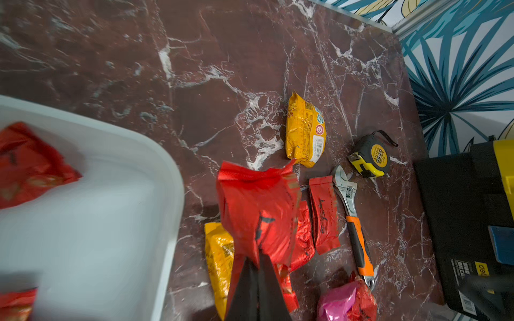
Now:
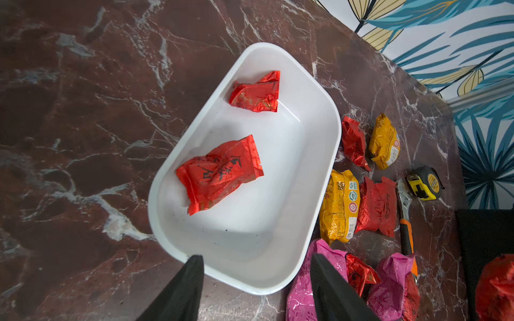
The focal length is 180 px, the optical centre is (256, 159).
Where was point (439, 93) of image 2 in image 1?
[382, 20]
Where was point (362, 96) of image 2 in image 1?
[264, 73]
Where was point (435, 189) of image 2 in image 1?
[381, 163]
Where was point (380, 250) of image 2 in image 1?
[323, 270]
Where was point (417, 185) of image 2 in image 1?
[360, 165]
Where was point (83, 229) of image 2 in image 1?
out of view
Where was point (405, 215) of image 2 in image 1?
[350, 210]
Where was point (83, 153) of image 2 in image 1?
out of view
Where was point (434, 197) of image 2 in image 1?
[381, 173]
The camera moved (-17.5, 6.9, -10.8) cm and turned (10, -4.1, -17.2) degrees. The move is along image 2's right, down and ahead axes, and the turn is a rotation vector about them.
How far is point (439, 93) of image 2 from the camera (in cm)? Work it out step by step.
Same point in image 1: (382, 20)
Lens distortion: small, but non-square pixels can throw off triangulation
Estimated depth ≈ 65.3 cm
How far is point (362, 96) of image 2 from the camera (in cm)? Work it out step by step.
Same point in image 1: (264, 73)
Lens distortion: small, but non-square pixels can throw off triangulation
Estimated depth ≈ 40.6 cm
